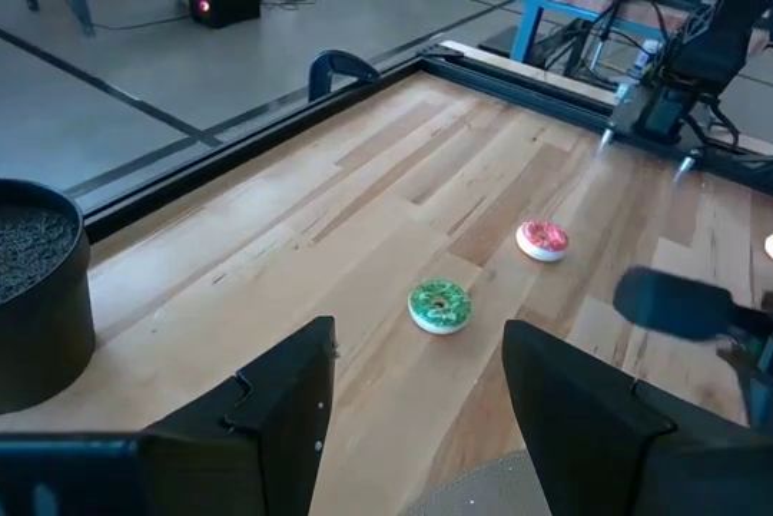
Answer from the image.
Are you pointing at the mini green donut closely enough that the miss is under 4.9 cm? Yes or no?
No.
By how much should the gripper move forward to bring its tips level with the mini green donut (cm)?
~23 cm.
